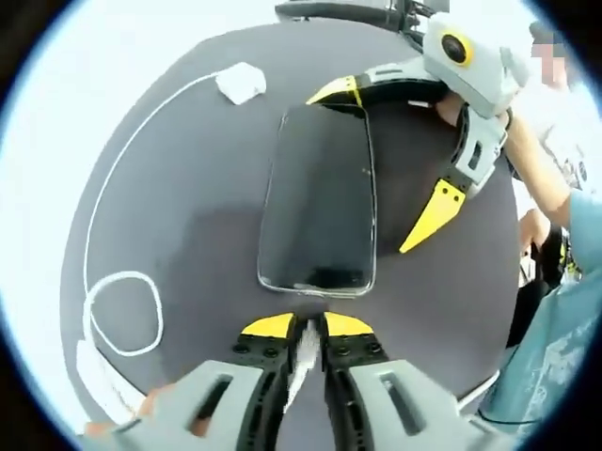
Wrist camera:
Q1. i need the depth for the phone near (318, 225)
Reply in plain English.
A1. The z-distance from the camera to the phone near (318, 225) is 12.7 centimeters.

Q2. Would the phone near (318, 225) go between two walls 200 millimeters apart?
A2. yes

